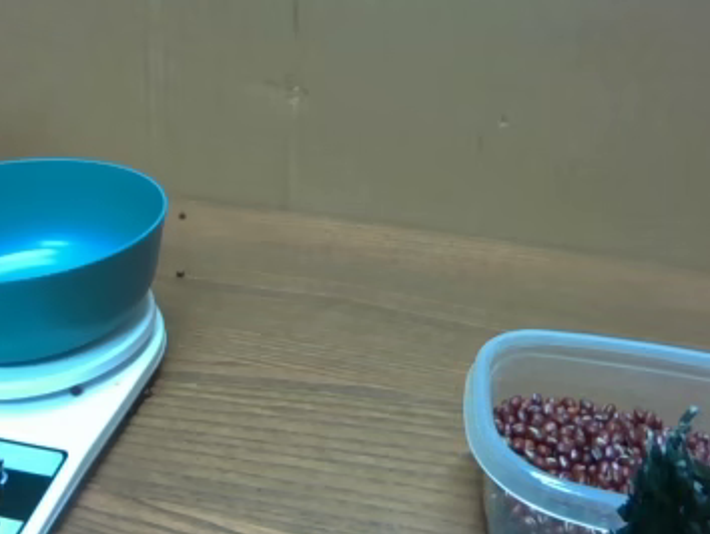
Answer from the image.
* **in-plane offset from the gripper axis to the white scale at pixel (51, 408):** 14.1 cm to the left / 15.0 cm down
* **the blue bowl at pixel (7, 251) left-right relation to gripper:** Left
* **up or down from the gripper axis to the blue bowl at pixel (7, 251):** Down
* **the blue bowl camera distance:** 43.7 cm
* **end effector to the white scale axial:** 19.7 cm
